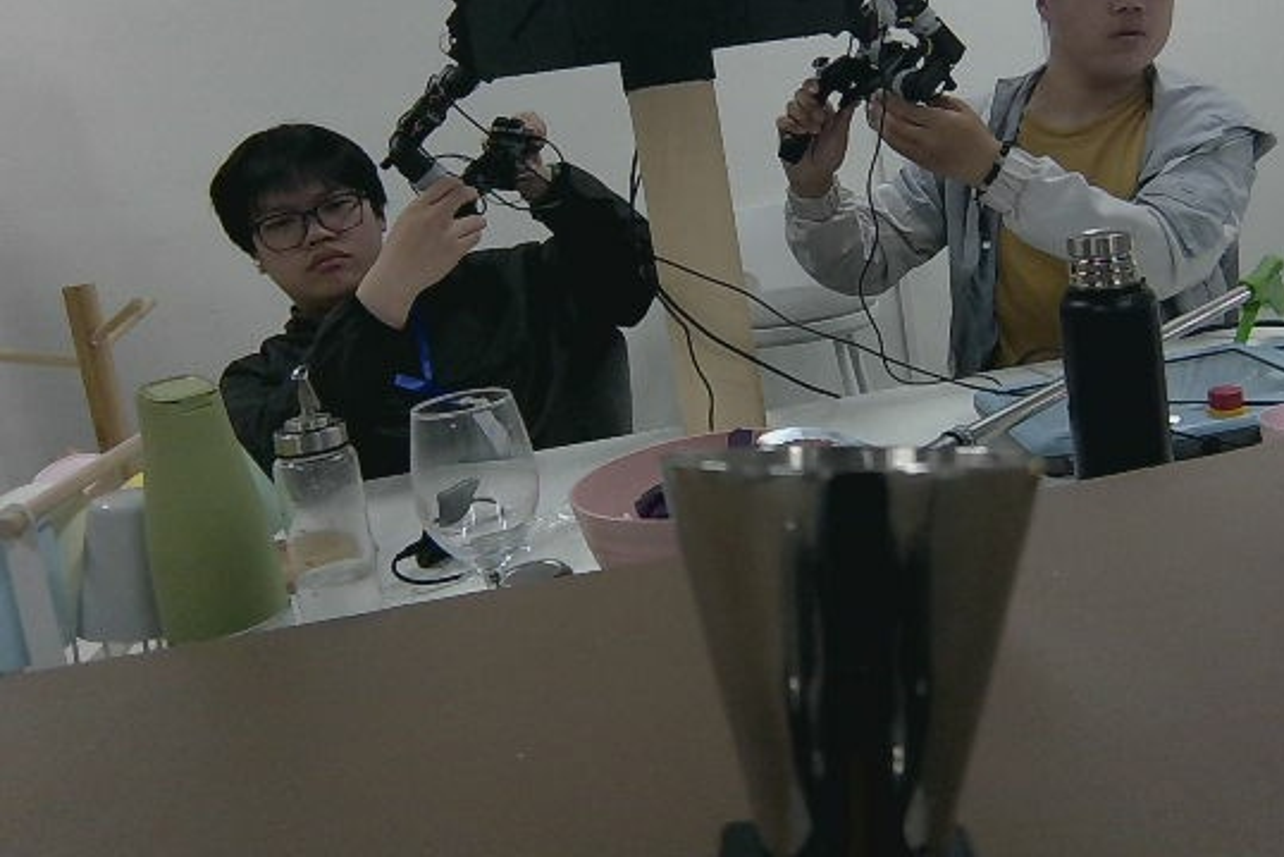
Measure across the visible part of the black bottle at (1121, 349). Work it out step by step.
True span ≈ 6.7 cm
Edges: (1062, 356), (1160, 346)
Span in the image = √((1160 − 1062)² + (356 − 346)²) = 99 px
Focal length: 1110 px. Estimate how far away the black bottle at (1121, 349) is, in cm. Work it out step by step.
Depth = focal length × true span ÷ span in the image = 1110 × 6.7 ÷ 99 = 75.1 cm
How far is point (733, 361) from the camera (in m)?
1.217
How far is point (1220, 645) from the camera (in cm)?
44.9
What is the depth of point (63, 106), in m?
2.269
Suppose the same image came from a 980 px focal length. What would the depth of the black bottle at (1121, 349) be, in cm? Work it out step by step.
Depth = focal length × true span ÷ span in the image = 980 × 6.7 ÷ 99 = 66.3 cm
